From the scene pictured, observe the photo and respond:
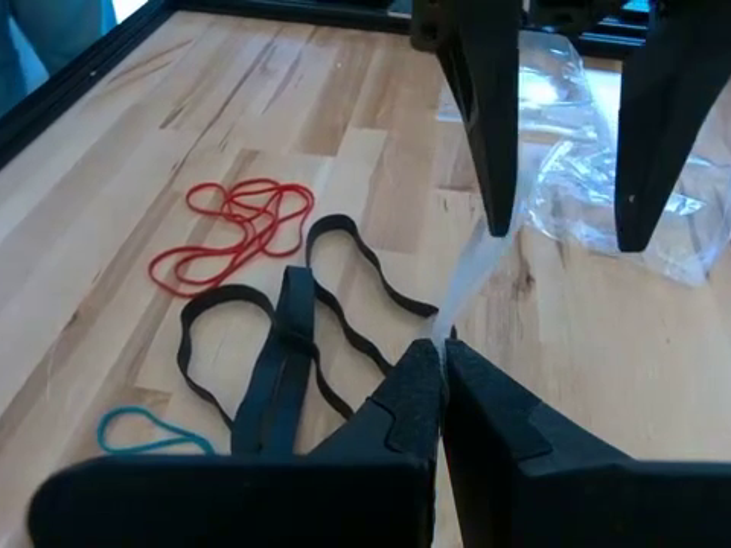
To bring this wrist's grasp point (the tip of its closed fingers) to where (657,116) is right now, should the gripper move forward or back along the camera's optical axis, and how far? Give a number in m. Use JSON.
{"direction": "forward", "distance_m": 0.029}

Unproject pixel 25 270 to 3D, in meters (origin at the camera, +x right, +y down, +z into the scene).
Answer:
(-0.243, -0.003, 0.364)

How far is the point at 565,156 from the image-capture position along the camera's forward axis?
0.458m

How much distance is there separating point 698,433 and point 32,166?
1.798 feet

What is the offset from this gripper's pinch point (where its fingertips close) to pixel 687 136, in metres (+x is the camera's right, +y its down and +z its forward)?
(0.076, -0.060, 0.028)

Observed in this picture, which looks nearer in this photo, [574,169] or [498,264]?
[498,264]

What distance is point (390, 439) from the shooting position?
6.2 cm

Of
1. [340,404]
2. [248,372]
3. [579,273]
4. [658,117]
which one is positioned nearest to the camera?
[658,117]

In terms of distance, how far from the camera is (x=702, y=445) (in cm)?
27.2

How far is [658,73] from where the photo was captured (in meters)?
0.139

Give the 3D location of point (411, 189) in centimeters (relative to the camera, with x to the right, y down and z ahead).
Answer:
(4.1, -7.3, 42.5)

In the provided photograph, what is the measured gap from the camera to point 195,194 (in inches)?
16.55

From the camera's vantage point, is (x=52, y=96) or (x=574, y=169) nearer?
(x=574, y=169)

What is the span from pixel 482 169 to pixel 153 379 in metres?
0.245

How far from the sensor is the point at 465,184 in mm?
431

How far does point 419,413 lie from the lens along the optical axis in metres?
0.070

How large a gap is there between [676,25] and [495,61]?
0.052 metres

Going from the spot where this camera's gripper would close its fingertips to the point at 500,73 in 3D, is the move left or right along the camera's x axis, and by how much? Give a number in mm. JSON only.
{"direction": "right", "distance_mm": 22}

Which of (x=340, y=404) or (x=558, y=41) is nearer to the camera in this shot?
(x=340, y=404)

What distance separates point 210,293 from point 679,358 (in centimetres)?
31.4

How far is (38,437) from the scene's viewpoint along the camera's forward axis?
28.1cm

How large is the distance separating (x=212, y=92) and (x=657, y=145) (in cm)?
49.1

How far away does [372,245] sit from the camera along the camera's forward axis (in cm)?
37.9

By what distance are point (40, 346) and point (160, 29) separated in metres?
0.479

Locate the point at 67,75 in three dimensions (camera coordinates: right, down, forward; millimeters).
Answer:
(-308, -206, 527)

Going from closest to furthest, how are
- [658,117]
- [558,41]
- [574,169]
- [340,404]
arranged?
[658,117], [340,404], [574,169], [558,41]

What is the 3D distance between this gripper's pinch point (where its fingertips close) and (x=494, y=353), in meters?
0.219
